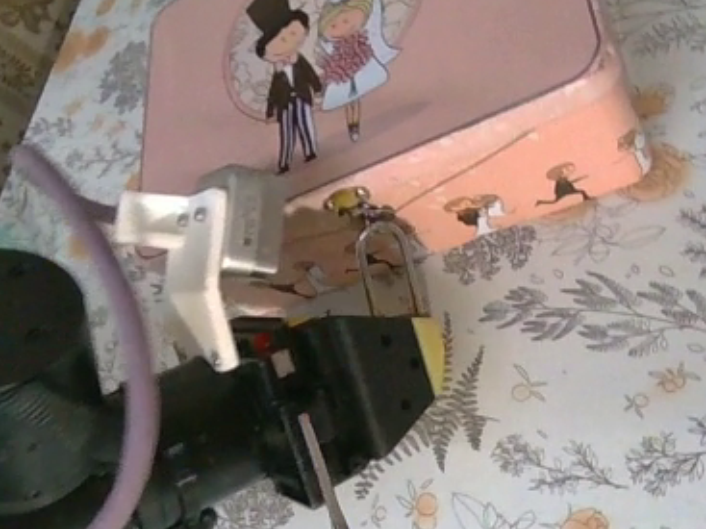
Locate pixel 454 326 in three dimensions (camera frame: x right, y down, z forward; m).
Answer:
(0.050, 0.030, 0.366)

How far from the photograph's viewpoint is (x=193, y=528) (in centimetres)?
27.5

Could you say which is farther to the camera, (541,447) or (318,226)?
(318,226)

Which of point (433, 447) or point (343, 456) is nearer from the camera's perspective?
point (343, 456)

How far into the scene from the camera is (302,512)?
1.212 feet

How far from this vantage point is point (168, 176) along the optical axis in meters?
0.392

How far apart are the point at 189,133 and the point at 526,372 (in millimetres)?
209

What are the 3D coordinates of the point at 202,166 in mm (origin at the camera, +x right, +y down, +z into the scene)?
(-75, -49, 381)

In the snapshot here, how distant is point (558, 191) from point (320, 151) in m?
0.110

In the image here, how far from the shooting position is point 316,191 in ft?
1.087

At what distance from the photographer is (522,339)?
0.344m

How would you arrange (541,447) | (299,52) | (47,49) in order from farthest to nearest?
1. (47,49)
2. (299,52)
3. (541,447)

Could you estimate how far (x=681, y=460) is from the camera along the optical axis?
0.287 meters

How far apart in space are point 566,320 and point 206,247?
6.65 inches

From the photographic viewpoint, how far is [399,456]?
0.354 m

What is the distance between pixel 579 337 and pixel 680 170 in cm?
8.8

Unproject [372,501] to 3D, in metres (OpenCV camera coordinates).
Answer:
(0.009, 0.113, 0.352)

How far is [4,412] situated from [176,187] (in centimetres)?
21.2

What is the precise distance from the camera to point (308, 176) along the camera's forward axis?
33.7 centimetres

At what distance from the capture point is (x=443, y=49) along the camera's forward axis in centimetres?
32.4

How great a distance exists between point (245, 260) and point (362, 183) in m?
0.074

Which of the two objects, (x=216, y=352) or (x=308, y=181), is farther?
(x=308, y=181)

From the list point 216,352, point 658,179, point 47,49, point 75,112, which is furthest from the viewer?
point 47,49
